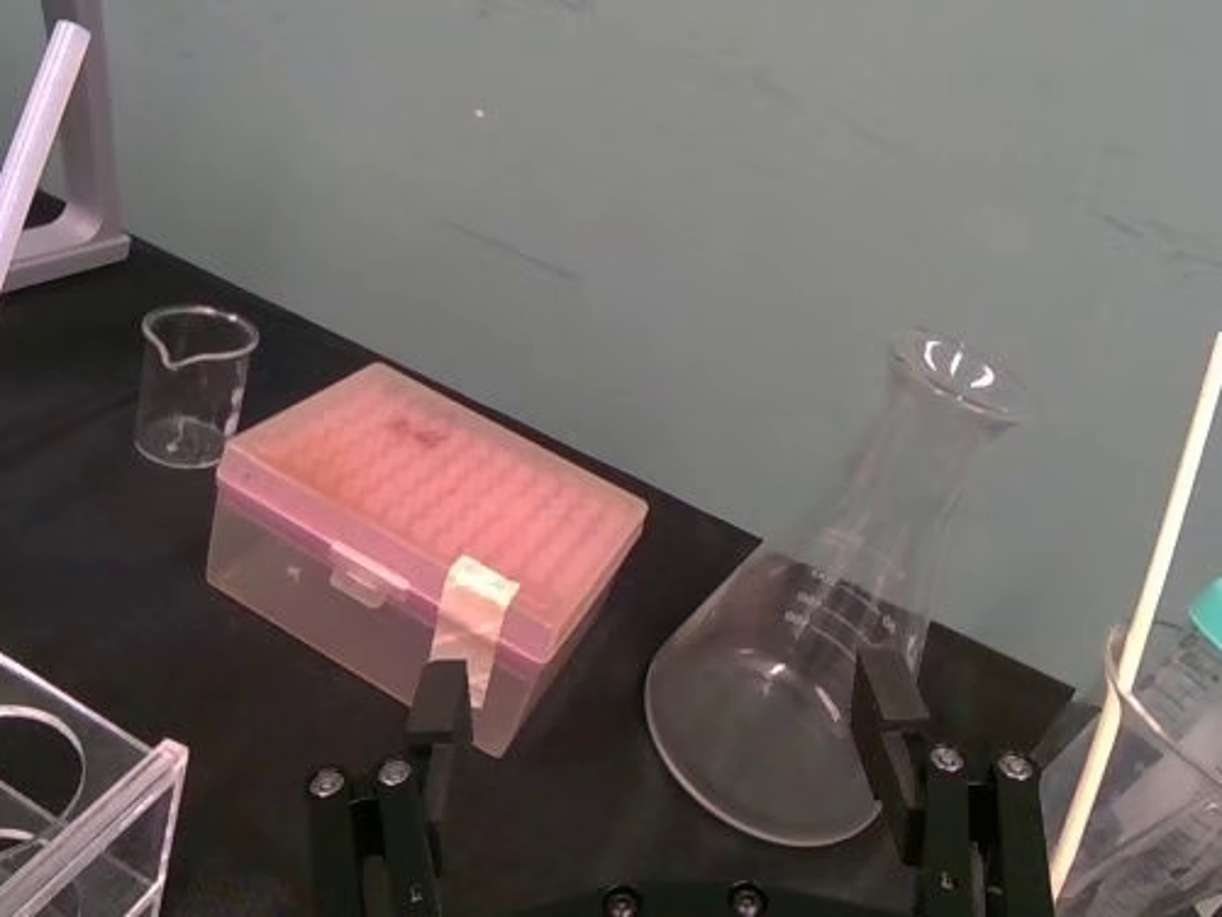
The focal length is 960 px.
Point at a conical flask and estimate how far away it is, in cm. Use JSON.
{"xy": [752, 679], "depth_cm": 28.4}
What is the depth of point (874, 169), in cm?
61.8
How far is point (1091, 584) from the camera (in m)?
0.657
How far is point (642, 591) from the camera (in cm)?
37.6
